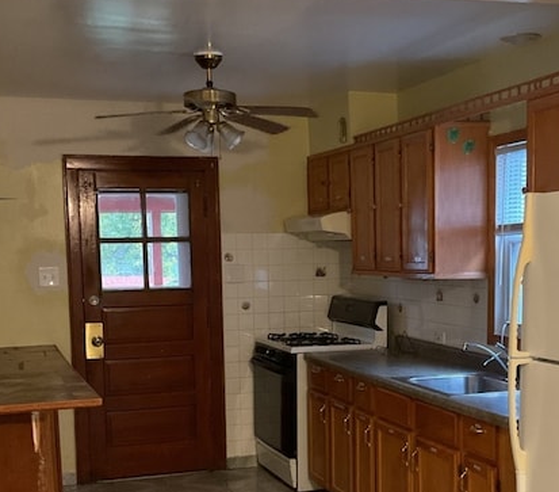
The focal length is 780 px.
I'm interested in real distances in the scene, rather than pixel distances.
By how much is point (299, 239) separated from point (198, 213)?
0.76 metres

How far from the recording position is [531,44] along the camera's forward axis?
3700 millimetres

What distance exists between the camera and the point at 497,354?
3.81 meters

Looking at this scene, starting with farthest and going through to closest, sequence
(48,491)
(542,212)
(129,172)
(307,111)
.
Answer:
1. (129,172)
2. (48,491)
3. (307,111)
4. (542,212)

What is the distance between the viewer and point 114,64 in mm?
4126

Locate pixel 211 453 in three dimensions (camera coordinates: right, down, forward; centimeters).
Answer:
(-47, 145, 553)

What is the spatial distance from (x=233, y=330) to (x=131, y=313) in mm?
715

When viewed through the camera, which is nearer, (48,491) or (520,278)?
(520,278)

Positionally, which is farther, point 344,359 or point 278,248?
point 278,248

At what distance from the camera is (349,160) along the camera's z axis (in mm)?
4934

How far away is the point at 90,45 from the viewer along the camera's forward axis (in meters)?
3.71

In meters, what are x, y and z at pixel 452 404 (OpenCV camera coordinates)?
(0.73, 0.66, 3.27)

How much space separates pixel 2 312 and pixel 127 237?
926 millimetres

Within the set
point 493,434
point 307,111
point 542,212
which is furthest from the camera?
point 307,111

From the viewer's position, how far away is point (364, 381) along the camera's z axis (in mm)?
4155

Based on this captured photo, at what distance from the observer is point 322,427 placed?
15.4 feet

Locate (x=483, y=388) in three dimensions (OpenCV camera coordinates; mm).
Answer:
(1028, 714, 3897)

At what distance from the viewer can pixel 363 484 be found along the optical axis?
4.21 metres

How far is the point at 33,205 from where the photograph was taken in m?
5.15

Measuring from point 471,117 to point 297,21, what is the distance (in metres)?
1.14

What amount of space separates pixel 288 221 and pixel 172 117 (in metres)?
1.10

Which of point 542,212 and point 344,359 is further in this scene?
point 344,359

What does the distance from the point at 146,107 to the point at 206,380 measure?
1936mm
